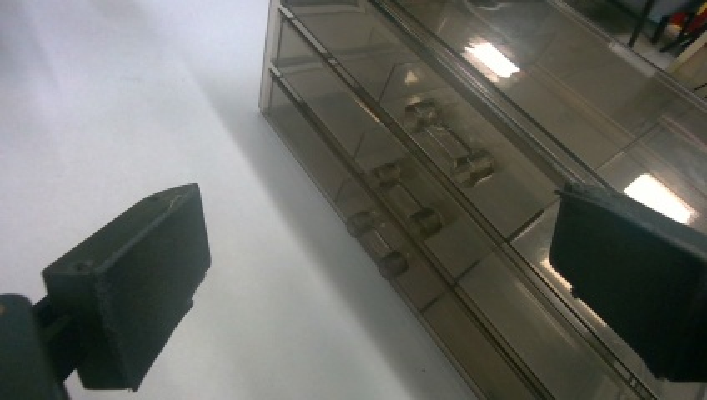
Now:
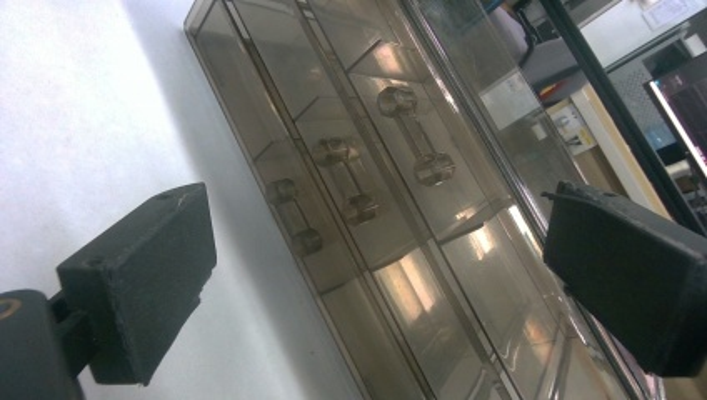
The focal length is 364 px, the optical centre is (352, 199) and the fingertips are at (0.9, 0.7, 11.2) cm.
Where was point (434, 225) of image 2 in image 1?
[497, 224]
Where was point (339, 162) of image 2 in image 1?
[395, 185]
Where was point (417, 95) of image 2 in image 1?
[439, 102]
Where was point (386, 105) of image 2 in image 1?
[411, 123]
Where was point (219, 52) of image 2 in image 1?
[288, 119]
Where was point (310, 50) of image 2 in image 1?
[347, 93]
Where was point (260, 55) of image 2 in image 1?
[313, 110]
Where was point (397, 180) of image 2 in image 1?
[448, 188]
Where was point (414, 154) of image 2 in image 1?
[447, 160]
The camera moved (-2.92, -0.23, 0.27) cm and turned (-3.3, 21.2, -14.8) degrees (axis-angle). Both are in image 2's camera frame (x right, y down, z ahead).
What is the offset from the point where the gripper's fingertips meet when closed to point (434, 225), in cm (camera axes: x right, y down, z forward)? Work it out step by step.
Match in image 1: (497, 224)
Lens distortion: small
With the camera's turn undone = (497, 224) rotated by (3.3, -21.2, 14.8) degrees = (349, 219)
Disparity in x = 349 - 434 = -85 px
Pixels from centre = 349 - 352 = -3 px
Depth = (focal length * move right - pixels from centre * move ahead) / disparity = (364 * (-2.92) - (-3) * 0.27) / (-85) = (-1062.88 - (-0.81)) / (-85) = -1062.07 / (-85) = 12.5 cm
Right of the camera = (x - centre x) * depth / focal length = (434 - 352) * 12.5 / 364 = 2.8 cm
Down from the camera = (y - centre y) * depth / focal length = (225 - 199) * 12.5 / 364 = 0.9 cm
Offset = (right, down, depth) - fingertips = (2.8, 0.9, 12.5) - (0.9, 0.7, 11.2) = (1.9, 0.2, 1.3) cm
Between the fingers? maybe
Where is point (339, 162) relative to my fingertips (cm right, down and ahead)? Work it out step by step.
Match in image 1: (395, 185)
Lens distortion: small
With the camera's turn undone = (395, 185) rotated by (3.3, -21.2, 14.8) degrees = (265, 157)
Disparity in x = 265 - 339 = -74 px
Pixels from centre = 265 - 352 = -87 px
Depth = (focal length * move right - pixels from centre * move ahead) / disparity = (364 * (-2.92) - (-87) * 0.27) / (-74) = (-1062.88 - (-23.49)) / (-74) = -1039.39 / (-74) = 14.0 cm
Right of the camera = (x - centre x) * depth / focal length = (339 - 352) * 14.0 / 364 = -0.5 cm
Down from the camera = (y - centre y) * depth / focal length = (162 - 199) * 14.0 / 364 = -1.4 cm
Offset = (right, down, depth) - fingertips = (-0.5, -1.4, 14.0) - (0.9, 0.7, 11.2) = (-1.4, -2.1, 2.8) cm
Between the fingers? no
